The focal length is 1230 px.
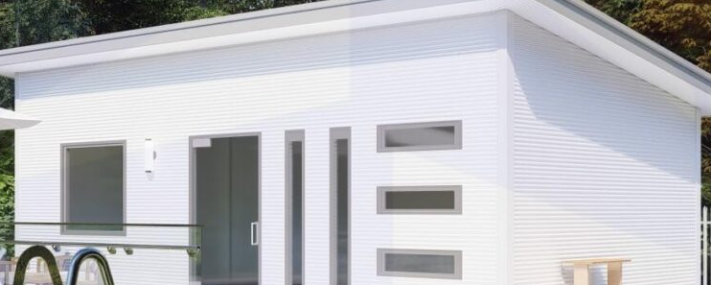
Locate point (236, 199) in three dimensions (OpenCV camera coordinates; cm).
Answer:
(-148, 70, 1522)

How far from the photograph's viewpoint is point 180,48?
12060mm

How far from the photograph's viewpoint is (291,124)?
11.5 meters

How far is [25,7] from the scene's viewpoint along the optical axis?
23172 mm

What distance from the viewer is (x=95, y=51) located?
40.6 feet

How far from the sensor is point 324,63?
11209 millimetres

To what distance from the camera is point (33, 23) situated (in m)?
23.3

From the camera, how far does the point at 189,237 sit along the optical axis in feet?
30.0

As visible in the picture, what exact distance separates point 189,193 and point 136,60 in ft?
5.16

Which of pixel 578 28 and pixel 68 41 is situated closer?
pixel 578 28

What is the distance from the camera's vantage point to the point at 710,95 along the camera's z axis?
12.4 m

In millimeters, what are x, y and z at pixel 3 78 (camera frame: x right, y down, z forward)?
(-6695, -1219, 23066)

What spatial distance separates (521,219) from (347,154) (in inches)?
68.2

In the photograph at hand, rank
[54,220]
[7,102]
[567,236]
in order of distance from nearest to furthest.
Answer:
[567,236] < [54,220] < [7,102]

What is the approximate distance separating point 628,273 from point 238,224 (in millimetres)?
5142

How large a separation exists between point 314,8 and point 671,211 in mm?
4637

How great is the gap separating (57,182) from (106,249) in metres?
4.30

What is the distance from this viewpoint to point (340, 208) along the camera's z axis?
441 inches

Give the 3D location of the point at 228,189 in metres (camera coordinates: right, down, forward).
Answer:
(-1.58, 0.58, 15.22)

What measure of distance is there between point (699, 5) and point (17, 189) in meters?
11.1

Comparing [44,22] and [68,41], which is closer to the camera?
[68,41]

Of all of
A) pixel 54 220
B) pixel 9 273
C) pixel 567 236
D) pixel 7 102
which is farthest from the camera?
pixel 7 102

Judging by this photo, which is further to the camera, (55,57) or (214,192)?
(214,192)
